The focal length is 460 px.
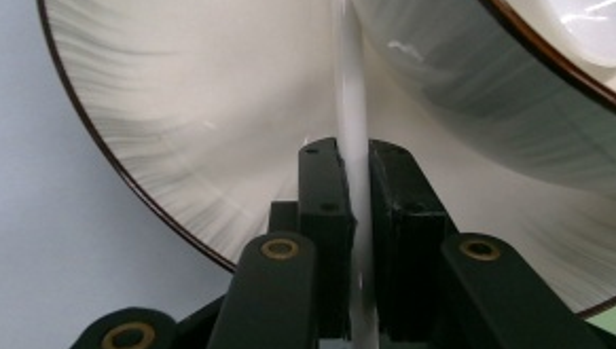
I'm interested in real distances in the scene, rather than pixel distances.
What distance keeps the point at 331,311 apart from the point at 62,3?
0.084m

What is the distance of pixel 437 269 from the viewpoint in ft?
0.241

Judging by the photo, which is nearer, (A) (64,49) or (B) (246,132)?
(A) (64,49)

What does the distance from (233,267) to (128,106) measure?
45 millimetres

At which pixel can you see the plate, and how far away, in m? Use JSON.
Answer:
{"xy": [197, 77], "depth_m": 0.119}

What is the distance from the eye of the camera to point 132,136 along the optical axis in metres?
0.096

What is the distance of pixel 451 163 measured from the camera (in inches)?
4.90

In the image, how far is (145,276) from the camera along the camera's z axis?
0.113 m

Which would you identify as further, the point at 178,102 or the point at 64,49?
the point at 178,102

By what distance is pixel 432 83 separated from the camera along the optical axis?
0.078 meters

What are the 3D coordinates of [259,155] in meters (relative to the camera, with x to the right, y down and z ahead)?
(-0.012, -0.005, 0.117)

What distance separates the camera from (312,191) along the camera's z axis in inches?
3.18

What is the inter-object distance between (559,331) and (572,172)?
33 mm

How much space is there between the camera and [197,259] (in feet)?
0.378

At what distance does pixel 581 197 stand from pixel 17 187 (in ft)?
0.462

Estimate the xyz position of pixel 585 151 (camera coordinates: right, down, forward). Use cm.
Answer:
(4.2, -0.3, 6.9)

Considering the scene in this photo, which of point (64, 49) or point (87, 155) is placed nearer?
point (64, 49)

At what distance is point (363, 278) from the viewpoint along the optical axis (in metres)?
0.090
